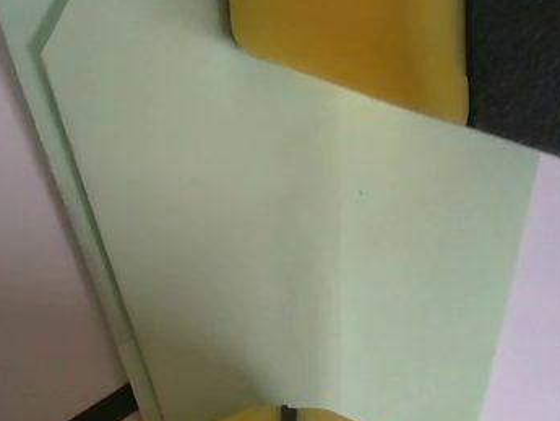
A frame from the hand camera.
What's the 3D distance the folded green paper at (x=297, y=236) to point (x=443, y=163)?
Somewhere around 3.8 cm.
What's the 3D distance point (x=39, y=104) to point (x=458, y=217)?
Somewhere around 8.0 cm.
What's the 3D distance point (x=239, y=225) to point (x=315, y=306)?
Somewhere around 2.0 cm.
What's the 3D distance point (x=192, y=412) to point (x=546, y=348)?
Somewhere around 8.8 cm.
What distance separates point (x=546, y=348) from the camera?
Roughly 14.1 cm from the viewpoint.
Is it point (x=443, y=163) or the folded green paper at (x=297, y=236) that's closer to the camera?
The folded green paper at (x=297, y=236) is in front.
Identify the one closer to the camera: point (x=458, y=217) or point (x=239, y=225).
The closer one is point (x=239, y=225).
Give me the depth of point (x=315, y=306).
Estimated at 10.4 cm.
